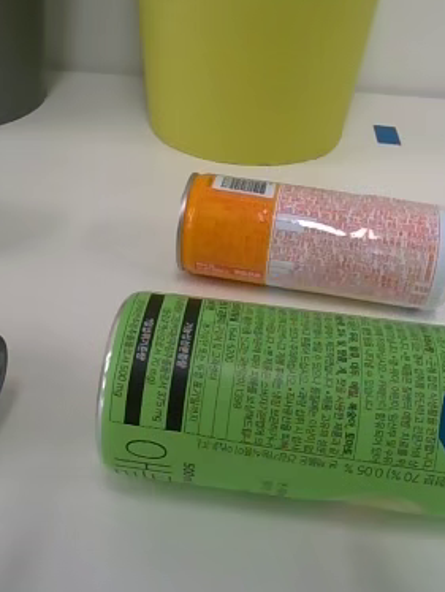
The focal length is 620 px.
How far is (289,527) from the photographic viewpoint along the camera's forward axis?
22.1 centimetres

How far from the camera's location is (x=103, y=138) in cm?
46.4

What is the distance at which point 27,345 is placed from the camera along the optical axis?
0.928ft

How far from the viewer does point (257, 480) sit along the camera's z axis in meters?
0.202

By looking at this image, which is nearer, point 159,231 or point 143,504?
point 143,504

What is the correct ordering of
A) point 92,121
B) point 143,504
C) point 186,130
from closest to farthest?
point 143,504, point 186,130, point 92,121

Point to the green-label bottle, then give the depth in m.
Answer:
(311, 402), 0.192 m

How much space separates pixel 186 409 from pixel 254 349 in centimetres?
2.8

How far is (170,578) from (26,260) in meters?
0.192

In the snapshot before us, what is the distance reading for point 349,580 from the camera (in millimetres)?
209

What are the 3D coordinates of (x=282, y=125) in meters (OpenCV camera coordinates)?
(0.042, -0.119, 0.425)

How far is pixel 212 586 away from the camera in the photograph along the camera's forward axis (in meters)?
0.204

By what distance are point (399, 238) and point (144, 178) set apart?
7.66 inches

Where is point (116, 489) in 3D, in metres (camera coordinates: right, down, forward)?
(-0.038, 0.069, 0.228)

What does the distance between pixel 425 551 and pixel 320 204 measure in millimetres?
154

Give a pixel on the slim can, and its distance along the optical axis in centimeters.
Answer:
[319, 239], 29.4 centimeters

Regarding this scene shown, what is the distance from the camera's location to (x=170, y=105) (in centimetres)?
43.6

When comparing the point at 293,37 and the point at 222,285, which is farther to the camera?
the point at 293,37

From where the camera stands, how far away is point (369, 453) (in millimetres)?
191
